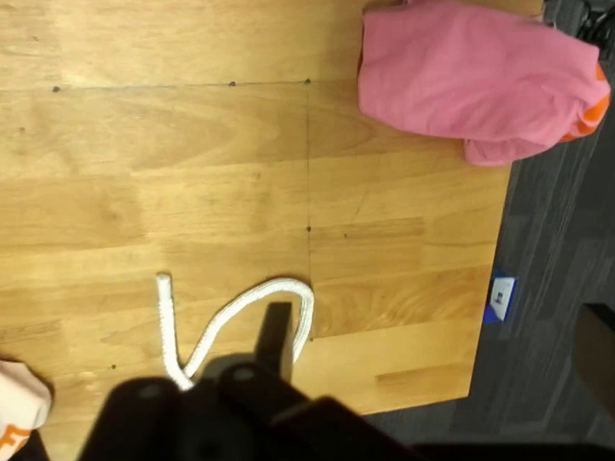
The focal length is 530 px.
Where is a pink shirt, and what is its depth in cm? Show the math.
Location: (470, 79)
Opposite edges: (361, 47), (599, 122)
Size in the image = sqrt((599 - 361)**2 + (122 - 47)**2) = 250 px
Physical size ~ 21.0 cm
Depth = focal length * physical size / size in the image = 530 * 21.0 / 250 = 44.5 cm
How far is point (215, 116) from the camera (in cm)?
48.0
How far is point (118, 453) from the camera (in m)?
0.090
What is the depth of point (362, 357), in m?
0.668
